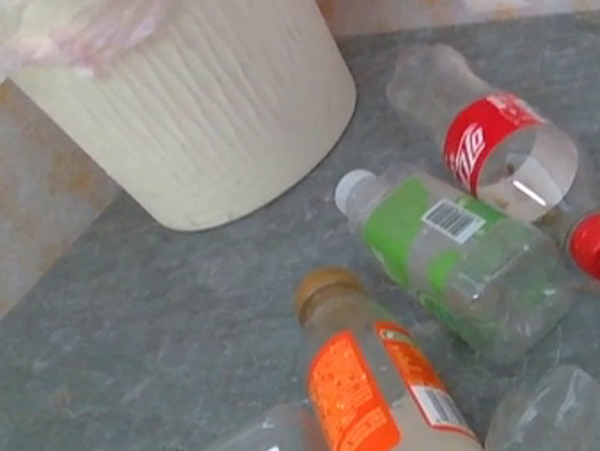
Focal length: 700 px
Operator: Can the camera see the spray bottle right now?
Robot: no
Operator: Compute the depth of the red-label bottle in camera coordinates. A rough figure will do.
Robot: 358 millimeters
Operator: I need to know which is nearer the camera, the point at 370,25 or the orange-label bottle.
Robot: the orange-label bottle
